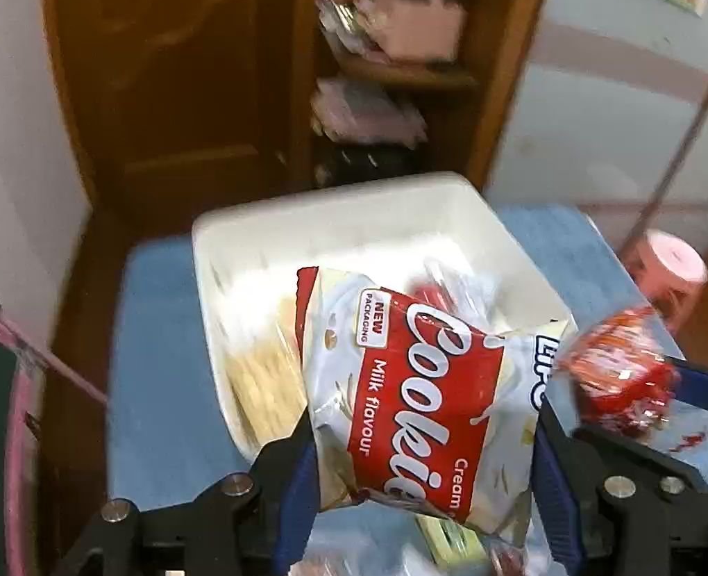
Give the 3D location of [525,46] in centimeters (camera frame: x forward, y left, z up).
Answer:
(74.9, -34.5, 52.0)

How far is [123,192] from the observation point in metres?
1.524

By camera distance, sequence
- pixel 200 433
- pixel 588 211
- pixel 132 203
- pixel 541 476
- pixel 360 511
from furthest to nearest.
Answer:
pixel 132 203 > pixel 588 211 > pixel 200 433 > pixel 360 511 > pixel 541 476

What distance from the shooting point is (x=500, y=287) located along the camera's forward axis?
457mm

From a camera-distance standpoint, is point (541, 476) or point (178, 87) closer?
point (541, 476)

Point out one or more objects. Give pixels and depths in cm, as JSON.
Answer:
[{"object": "white-and-red crinkly cookie bag", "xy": [418, 401], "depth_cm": 10.0}]

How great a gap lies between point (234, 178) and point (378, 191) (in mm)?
1291

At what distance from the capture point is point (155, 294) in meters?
0.468

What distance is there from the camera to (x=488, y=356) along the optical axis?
3.92 inches

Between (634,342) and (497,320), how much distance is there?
1.096 ft

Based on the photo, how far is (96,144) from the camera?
134.0cm

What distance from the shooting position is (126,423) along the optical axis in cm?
36.5

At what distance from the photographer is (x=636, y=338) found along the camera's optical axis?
133 millimetres

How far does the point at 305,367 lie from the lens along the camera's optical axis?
0.110m

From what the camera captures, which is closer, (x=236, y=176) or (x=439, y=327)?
(x=439, y=327)

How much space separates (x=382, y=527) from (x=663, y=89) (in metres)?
1.262

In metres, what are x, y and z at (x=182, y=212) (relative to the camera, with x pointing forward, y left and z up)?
(1.605, 0.694, 0.300)

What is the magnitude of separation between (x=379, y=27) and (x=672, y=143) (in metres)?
0.983
